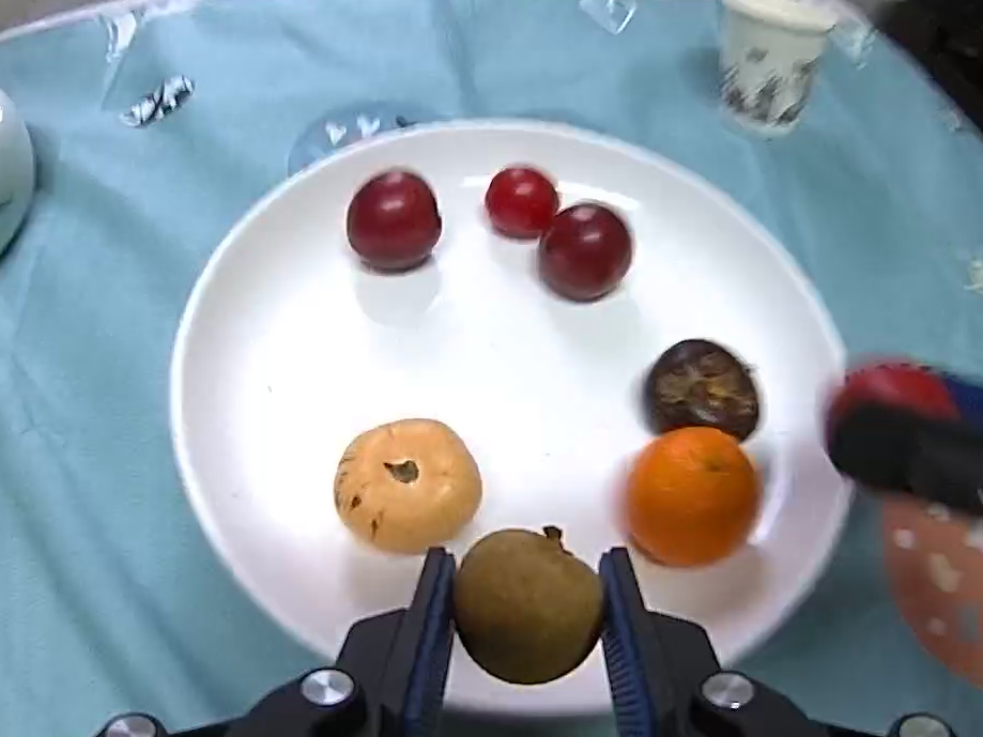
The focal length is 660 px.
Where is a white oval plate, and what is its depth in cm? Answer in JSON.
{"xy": [301, 349], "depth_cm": 24.6}
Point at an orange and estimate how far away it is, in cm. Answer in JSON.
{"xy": [693, 493], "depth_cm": 19.7}
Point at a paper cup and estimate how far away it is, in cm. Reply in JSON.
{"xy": [770, 34], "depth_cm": 31.6}
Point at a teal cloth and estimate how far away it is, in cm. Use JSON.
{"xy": [45, 589], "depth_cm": 18.2}
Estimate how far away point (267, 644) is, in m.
0.191
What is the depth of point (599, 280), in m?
0.264
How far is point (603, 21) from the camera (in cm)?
41.3
